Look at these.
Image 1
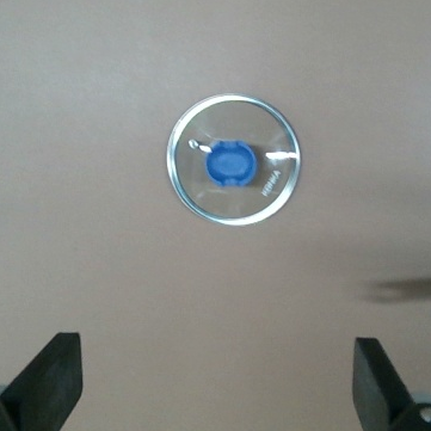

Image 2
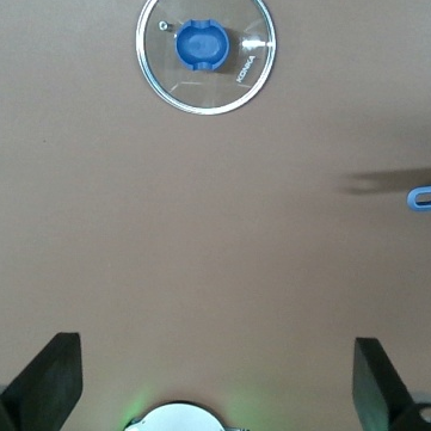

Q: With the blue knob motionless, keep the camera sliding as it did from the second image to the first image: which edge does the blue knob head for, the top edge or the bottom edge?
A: the bottom edge
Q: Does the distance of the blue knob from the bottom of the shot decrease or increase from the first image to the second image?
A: increase
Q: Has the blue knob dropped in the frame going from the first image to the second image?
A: no
